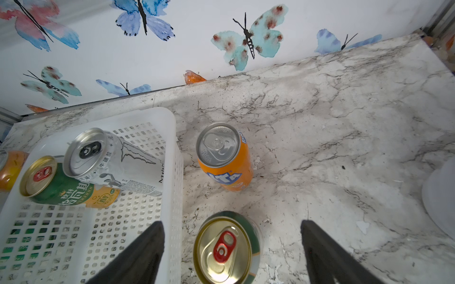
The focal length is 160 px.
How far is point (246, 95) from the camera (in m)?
0.35
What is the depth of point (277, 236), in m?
0.23
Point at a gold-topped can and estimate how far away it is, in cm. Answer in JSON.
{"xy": [226, 251], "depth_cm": 14.0}
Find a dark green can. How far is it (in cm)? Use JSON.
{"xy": [46, 185], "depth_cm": 20.9}
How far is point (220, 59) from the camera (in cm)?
37.0
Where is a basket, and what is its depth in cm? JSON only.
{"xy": [60, 243], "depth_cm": 26.2}
